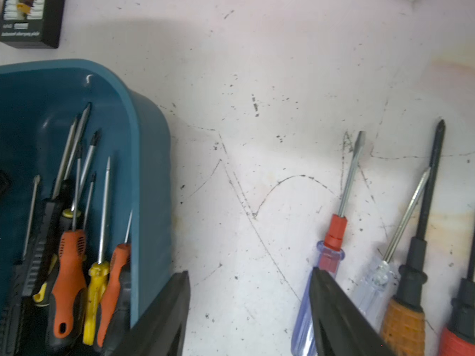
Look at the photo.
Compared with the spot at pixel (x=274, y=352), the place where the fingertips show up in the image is higher.
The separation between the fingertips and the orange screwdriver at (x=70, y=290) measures 18.6 centimetres.
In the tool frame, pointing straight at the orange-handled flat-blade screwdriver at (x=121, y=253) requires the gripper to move down.
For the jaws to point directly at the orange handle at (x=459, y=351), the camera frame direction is down.
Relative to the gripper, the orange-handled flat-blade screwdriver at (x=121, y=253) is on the left.
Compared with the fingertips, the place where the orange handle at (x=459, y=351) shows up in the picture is lower.
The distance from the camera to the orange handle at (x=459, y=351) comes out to 14.9 centimetres.
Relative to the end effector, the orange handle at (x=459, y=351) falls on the right.
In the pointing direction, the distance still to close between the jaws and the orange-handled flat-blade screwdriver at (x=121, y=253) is 7.9 centimetres.
